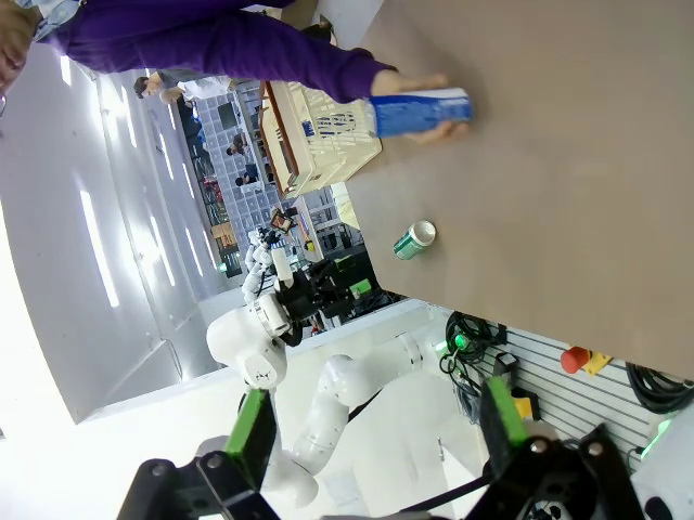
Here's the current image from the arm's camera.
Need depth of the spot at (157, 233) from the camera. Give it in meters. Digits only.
4.49
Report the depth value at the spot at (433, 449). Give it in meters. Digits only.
2.10
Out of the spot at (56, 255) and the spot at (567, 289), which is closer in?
spot at (567, 289)
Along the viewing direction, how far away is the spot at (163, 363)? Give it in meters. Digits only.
3.36
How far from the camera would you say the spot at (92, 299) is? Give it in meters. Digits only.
2.45
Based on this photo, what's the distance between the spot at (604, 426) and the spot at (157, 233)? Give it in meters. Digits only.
4.92
